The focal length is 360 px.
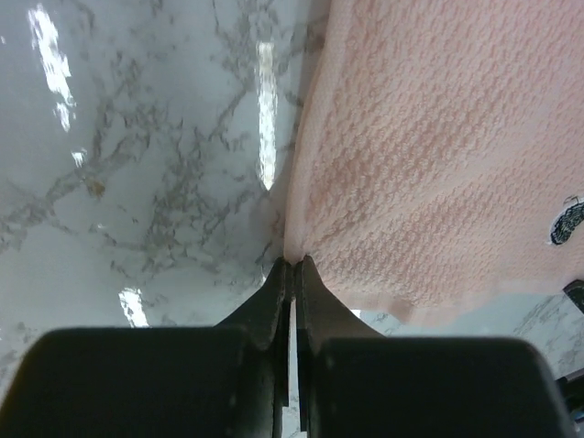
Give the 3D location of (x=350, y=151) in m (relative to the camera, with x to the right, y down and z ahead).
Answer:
(0.021, -0.024, 0.130)

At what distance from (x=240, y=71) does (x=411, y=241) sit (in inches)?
4.10

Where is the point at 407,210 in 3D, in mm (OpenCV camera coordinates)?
(49, -4, 152)

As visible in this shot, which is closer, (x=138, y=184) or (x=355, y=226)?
(x=138, y=184)

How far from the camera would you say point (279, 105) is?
115mm

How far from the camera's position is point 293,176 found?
0.129 meters

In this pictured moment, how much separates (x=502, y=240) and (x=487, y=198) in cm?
3.5

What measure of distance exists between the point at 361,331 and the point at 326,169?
0.227ft

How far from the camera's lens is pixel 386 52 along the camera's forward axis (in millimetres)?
115

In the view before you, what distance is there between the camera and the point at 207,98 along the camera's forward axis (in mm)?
106

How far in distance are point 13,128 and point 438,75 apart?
0.131 meters

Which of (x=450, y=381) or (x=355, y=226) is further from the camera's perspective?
(x=355, y=226)

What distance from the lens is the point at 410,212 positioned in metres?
0.153

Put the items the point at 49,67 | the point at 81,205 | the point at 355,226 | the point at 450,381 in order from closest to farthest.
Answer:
the point at 450,381 < the point at 49,67 < the point at 81,205 < the point at 355,226

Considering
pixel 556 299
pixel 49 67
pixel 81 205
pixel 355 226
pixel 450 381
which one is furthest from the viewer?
pixel 556 299

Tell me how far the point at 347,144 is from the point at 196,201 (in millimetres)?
56

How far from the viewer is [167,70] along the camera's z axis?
0.324 feet

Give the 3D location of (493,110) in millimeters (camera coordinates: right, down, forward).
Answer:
(79, -43, 139)

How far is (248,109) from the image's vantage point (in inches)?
4.41

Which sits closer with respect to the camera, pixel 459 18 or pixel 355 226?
pixel 459 18

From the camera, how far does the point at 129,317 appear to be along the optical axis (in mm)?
140

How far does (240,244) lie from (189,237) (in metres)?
0.020

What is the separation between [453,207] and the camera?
16.1cm
